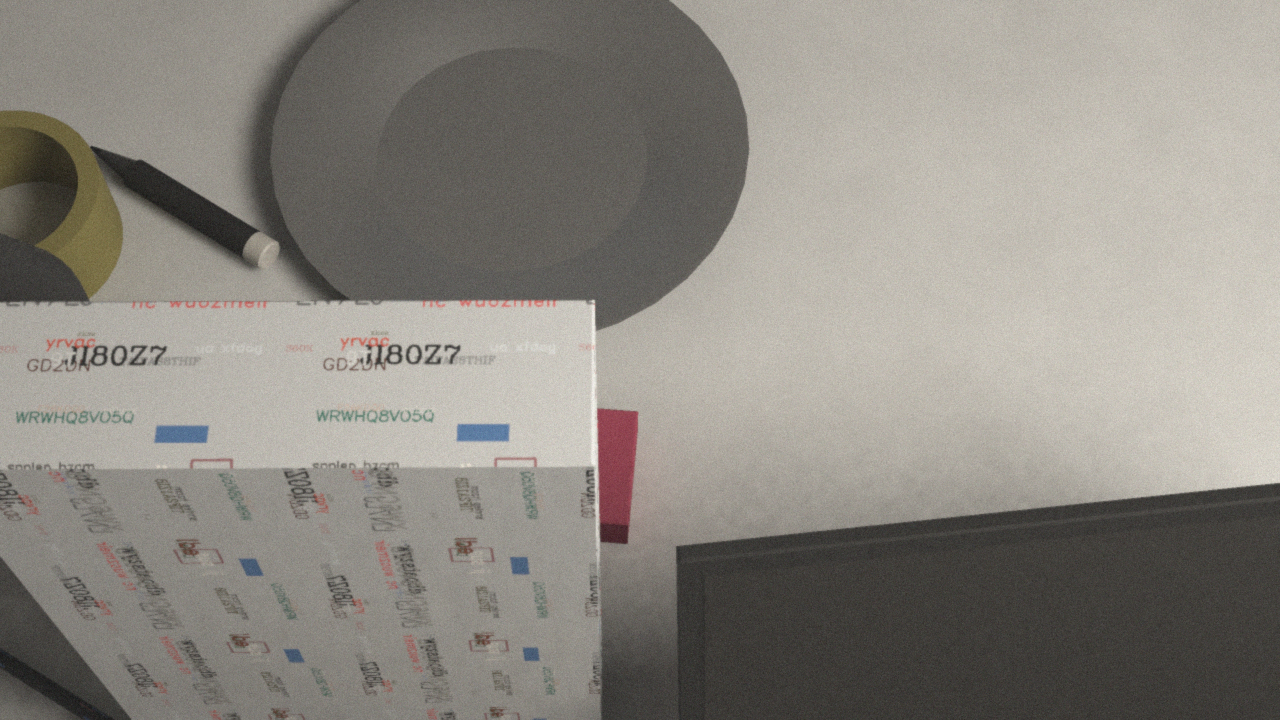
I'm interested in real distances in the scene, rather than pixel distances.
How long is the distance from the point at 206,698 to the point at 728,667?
203mm

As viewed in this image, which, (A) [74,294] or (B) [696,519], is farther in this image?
(B) [696,519]

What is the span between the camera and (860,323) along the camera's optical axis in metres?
0.880

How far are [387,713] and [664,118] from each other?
0.366m

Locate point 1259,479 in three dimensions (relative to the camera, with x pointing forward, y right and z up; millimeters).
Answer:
(842, 293, -57)

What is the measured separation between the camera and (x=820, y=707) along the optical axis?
2.217 ft

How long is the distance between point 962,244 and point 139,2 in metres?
0.463

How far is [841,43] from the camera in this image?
37.89 inches

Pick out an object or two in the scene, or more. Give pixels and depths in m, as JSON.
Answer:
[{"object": "marker", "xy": [193, 209], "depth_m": 0.888}]

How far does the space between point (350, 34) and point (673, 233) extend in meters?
0.208

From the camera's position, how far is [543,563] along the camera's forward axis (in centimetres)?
56.6

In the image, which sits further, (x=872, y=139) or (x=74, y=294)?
(x=872, y=139)

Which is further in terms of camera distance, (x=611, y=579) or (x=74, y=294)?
(x=611, y=579)

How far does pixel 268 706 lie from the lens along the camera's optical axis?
694 millimetres

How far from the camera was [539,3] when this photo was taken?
95.8 cm

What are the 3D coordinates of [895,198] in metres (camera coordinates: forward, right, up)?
(0.915, 0.132, 0.083)

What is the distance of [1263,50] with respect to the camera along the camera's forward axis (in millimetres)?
964

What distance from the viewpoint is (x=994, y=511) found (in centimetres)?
83.2
